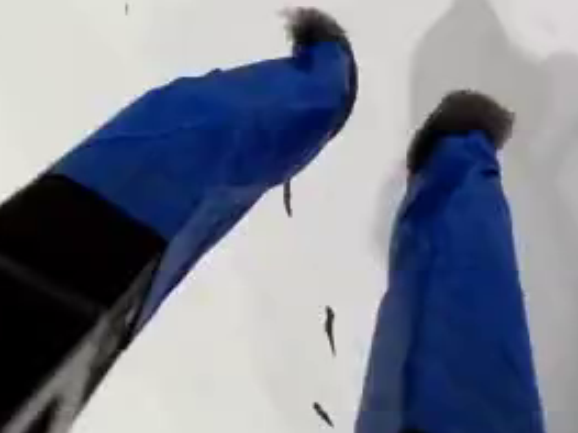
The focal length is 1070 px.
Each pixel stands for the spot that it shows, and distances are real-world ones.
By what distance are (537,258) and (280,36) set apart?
6.6 centimetres

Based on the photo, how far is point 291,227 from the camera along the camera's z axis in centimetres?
20.8

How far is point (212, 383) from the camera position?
22.5cm

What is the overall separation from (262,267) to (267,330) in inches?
0.50

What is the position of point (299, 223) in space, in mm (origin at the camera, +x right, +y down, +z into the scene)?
(2, 1, 207)

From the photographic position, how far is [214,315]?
223 millimetres

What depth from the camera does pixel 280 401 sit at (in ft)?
0.703

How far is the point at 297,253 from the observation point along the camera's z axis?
20.8cm

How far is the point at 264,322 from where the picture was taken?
214mm

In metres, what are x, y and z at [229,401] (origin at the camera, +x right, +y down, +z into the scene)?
(-0.012, 0.038, 0.223)

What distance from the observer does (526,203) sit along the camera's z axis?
6.93 inches

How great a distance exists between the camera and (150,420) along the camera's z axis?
23.8 centimetres

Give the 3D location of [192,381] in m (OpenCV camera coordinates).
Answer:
(-0.020, 0.034, 0.229)

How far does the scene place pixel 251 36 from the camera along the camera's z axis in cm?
20.9

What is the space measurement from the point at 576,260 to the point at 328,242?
5.0 centimetres
